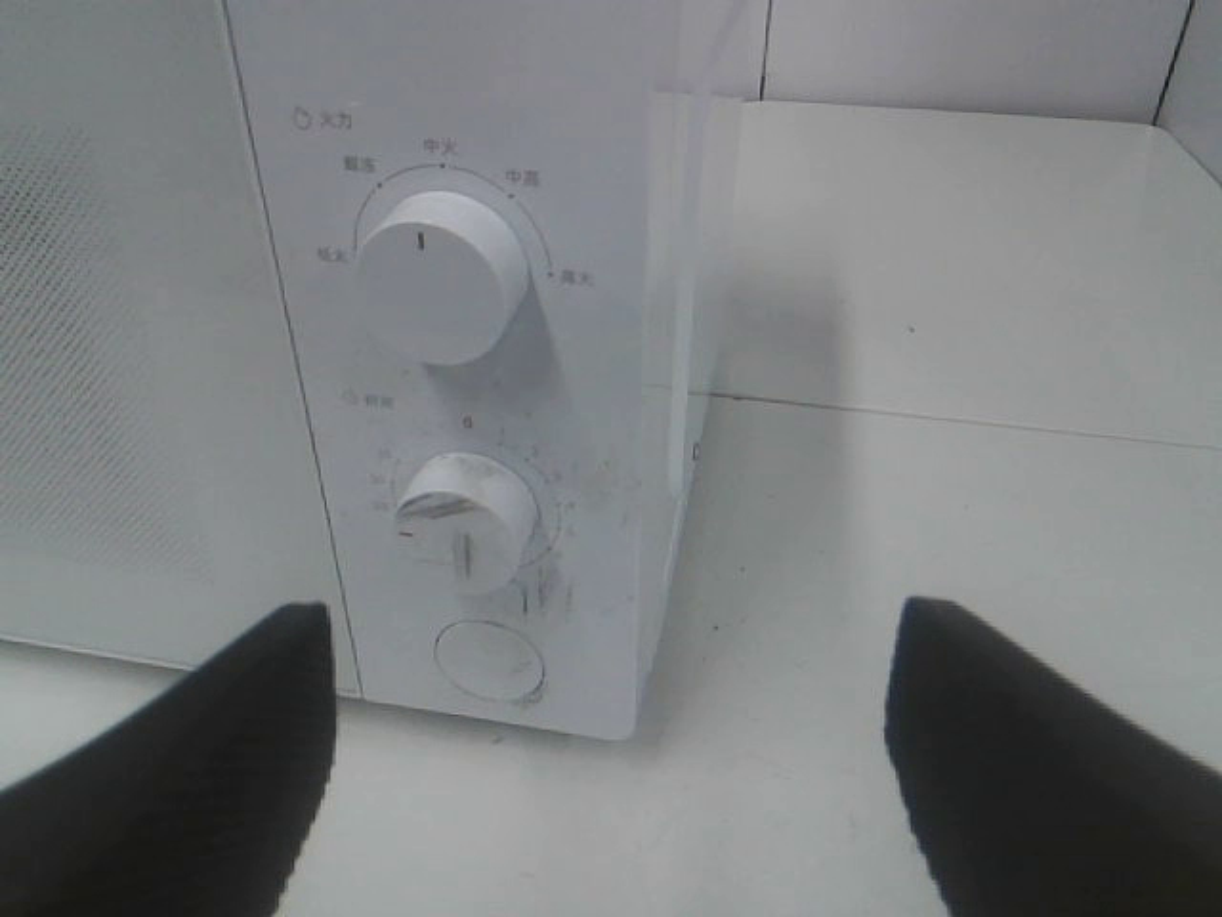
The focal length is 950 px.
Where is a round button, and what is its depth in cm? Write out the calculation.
Position in the image: (487, 660)
Opposite edges: (436, 661), (543, 661)
Apparent size = 543 - 436 = 107 px
Real size ≈ 3.6 cm
Depth = focal length × real size / apparent size = 950 × 3.6 / 107 = 32.0 cm
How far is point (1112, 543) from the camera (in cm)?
43.4
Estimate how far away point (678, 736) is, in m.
0.338
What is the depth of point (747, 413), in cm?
51.6
